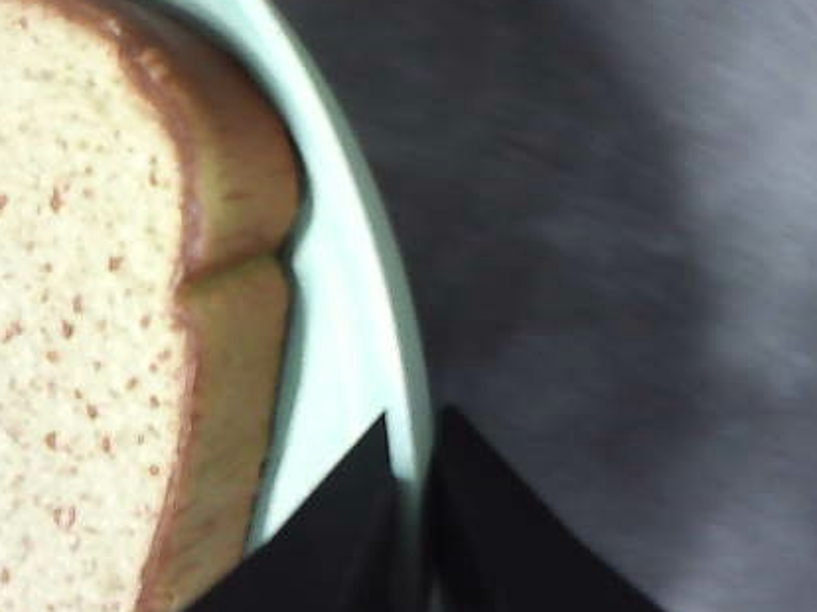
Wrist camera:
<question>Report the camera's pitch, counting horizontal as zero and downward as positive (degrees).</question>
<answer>63</answer>
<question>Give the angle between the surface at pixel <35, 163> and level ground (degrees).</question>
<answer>15</answer>
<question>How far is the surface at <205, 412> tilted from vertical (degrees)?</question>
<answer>21</answer>
